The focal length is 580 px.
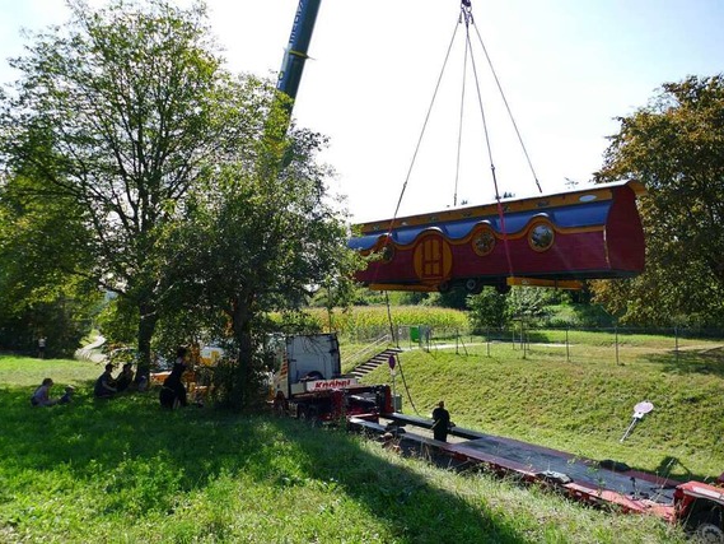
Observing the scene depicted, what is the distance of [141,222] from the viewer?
20.3m

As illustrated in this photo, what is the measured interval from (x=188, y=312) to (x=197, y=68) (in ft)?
32.5

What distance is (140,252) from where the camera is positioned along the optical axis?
51.6 feet

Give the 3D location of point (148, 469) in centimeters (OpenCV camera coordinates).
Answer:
(-309, 285, 842)

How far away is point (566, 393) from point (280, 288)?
13108 millimetres

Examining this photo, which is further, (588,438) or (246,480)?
(588,438)

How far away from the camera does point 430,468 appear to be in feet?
30.8

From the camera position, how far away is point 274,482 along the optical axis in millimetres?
7797

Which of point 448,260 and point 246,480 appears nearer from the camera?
point 246,480

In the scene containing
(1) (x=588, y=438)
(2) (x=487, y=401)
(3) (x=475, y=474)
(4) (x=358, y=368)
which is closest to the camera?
(3) (x=475, y=474)

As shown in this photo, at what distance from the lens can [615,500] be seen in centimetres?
816

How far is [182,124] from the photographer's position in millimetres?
19567

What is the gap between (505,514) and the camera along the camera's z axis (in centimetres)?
648

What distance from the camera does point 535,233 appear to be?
1270cm

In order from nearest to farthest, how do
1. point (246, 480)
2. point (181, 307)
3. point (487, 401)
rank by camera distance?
1. point (246, 480)
2. point (181, 307)
3. point (487, 401)

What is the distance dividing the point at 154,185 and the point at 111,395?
22.8 ft

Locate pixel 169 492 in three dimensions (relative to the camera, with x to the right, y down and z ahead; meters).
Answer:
(-2.48, 2.85, 7.52)

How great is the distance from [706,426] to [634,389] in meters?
2.95

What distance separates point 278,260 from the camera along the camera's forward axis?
43.6 ft

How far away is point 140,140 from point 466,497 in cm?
1655

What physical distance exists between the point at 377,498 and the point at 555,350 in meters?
23.0

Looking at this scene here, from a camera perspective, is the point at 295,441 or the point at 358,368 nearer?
the point at 295,441

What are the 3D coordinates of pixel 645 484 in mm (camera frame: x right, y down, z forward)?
(4742, 3551, 9478)
